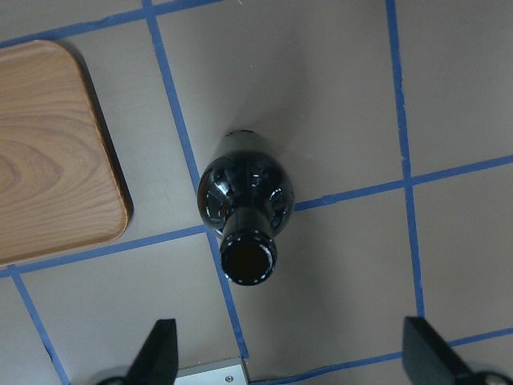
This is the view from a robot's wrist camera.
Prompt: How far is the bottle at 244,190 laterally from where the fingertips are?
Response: 2.3 centimetres left

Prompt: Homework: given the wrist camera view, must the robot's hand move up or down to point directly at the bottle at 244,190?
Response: up

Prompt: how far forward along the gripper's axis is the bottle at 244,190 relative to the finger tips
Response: 9.7 centimetres

